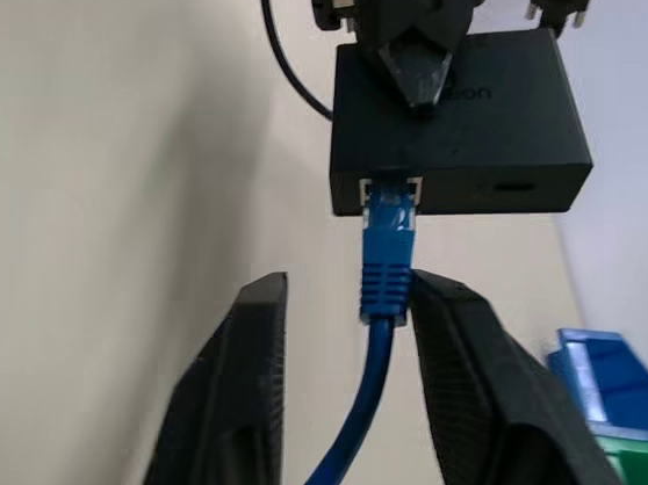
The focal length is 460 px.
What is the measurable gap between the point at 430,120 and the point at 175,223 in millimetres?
142

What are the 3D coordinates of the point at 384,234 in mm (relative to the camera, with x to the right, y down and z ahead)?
(15, -2, 111)

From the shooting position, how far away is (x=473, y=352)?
68mm

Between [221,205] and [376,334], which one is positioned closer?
[376,334]

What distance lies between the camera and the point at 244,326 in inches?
2.88

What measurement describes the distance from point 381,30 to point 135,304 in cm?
14.0

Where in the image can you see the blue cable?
(382, 302)

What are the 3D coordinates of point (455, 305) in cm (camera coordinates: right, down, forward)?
(2.2, 1.1, 7.7)

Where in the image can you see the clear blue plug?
(391, 203)

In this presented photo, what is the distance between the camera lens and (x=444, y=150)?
115 mm

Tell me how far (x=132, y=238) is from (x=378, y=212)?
12.6 centimetres

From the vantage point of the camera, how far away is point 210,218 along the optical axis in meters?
0.237

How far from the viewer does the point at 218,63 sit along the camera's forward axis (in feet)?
0.954

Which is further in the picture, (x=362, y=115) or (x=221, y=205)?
(x=221, y=205)

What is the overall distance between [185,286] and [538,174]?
0.154m

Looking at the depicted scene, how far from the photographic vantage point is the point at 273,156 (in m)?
0.298

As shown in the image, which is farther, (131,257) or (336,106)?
(131,257)

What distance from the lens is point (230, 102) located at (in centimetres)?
28.6

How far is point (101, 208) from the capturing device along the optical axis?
0.189 meters
